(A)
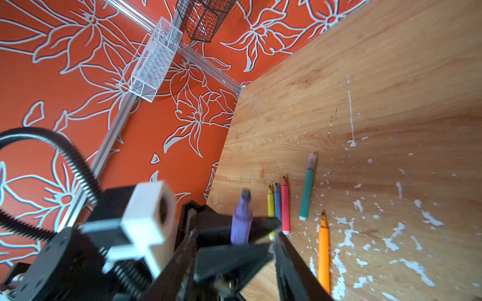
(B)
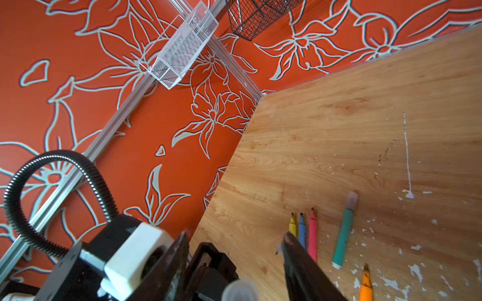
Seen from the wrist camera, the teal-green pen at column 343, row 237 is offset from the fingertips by 0.199 metres to the right.
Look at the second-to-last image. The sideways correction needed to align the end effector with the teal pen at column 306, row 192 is 0.151 metres to the right.
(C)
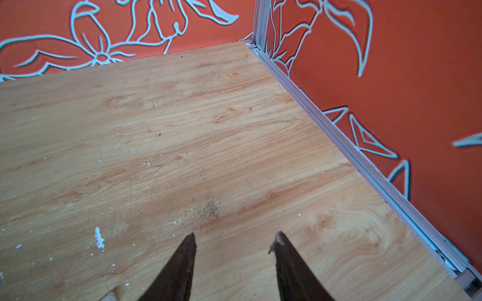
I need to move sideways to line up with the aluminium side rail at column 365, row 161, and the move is 0.265 metres to the right.
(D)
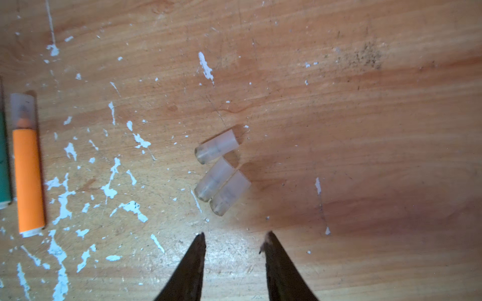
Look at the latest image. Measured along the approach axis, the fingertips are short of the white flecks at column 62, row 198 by 0.070 metres.
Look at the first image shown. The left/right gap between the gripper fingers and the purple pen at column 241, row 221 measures 0.006 metres to the right.
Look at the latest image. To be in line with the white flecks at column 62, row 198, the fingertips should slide 0.173 metres to the left.
